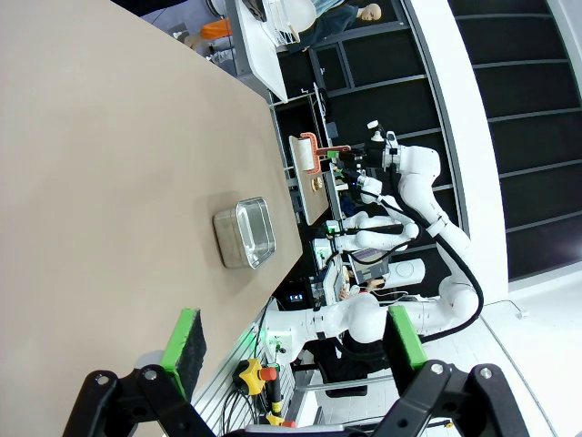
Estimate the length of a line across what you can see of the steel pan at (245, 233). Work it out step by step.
Physical span: about 11.6 cm
Opposite edges: (237, 204), (253, 269)
Span in pixels = sqrt((253 - 237)^2 + (269 - 204)^2) = 67 px
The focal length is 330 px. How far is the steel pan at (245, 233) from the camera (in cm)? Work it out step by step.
Depth = focal length * physical span / span in pixels = 330 * 11.6 / 67 = 57.1 cm
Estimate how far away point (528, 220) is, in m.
3.56
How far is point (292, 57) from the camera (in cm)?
396.4
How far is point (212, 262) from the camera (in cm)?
55.8
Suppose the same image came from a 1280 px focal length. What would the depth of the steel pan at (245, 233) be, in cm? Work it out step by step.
Depth = focal length * physical span / span in pixels = 1280 * 11.6 / 67 = 221.6 cm
